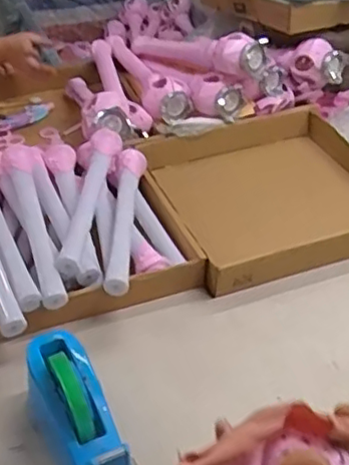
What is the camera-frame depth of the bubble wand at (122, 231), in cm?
95.7
